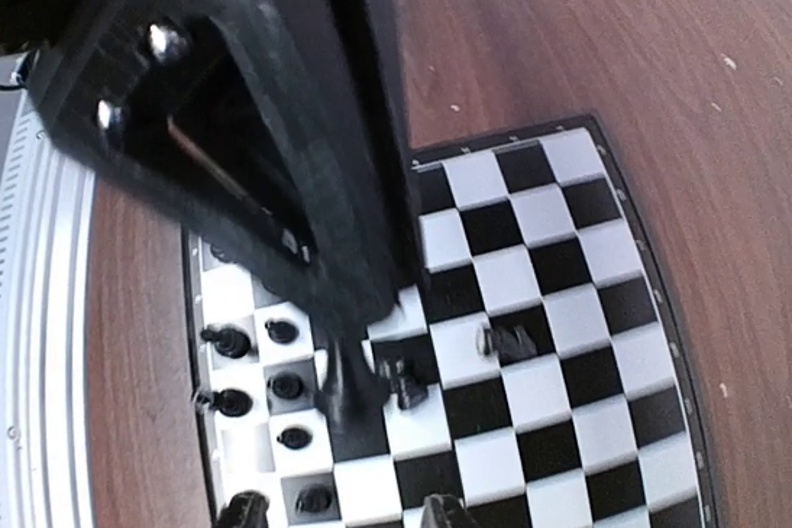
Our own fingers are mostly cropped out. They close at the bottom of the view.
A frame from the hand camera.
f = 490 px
How much do the fingers need to go left or right to get in line with the chessboard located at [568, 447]? Tell me briefly.
=> Should be 11.7 centimeters to the right.
How far does the arm still need to advance before the fingertips are even with the chessboard? Tell me briefly.
=> Estimated 10.1 centimeters.
